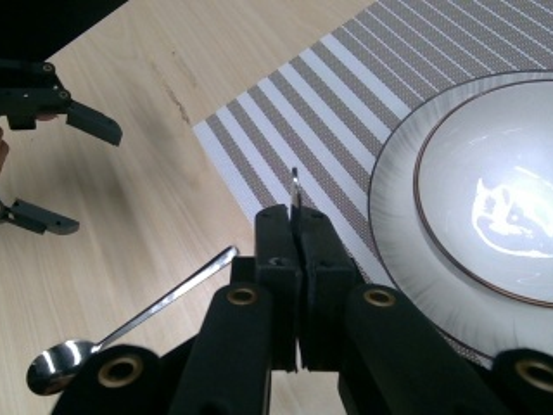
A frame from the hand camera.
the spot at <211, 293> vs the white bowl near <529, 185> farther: the spot at <211, 293>
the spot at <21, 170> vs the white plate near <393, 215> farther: the spot at <21, 170>
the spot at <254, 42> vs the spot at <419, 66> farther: the spot at <254, 42>
